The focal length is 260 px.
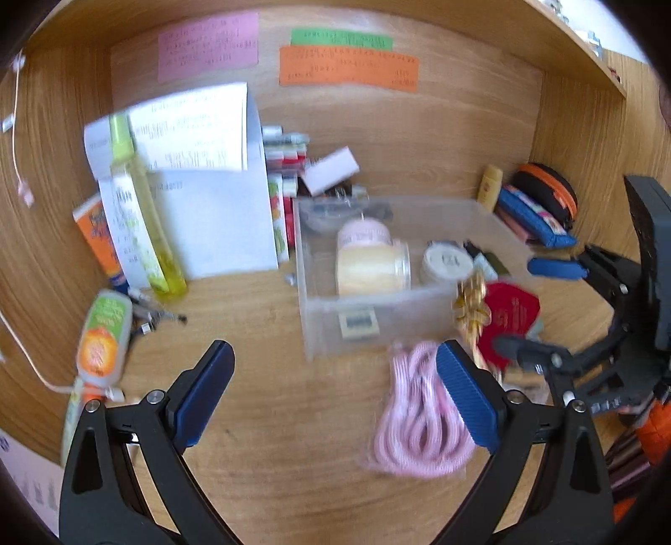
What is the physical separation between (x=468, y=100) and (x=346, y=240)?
0.35 meters

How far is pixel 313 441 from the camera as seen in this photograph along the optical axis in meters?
0.16

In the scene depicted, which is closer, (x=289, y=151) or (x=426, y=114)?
(x=289, y=151)

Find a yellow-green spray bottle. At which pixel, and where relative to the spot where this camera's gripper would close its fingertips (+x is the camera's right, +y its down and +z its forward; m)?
(143, 218), offset (-0.186, -0.087, 0.063)

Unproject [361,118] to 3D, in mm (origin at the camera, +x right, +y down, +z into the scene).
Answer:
(37, -232, 338)

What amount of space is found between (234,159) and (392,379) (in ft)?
0.69

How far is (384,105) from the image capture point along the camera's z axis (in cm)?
32.9

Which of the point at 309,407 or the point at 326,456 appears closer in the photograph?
the point at 326,456

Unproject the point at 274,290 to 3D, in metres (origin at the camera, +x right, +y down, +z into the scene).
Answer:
(-0.070, 0.021, 0.285)

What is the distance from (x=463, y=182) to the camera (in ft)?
1.45

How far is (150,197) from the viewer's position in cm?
20.1

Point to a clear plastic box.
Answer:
(319, 331)

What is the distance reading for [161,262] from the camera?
0.23 m

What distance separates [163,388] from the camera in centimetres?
17.9

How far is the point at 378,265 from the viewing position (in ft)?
0.74

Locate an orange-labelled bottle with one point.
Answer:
(105, 336)

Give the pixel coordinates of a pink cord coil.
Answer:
[420,424]

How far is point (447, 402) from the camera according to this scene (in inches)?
6.54

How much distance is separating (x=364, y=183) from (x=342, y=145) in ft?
0.25

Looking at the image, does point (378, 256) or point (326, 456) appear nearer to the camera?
point (326, 456)

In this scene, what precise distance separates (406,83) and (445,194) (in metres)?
0.23
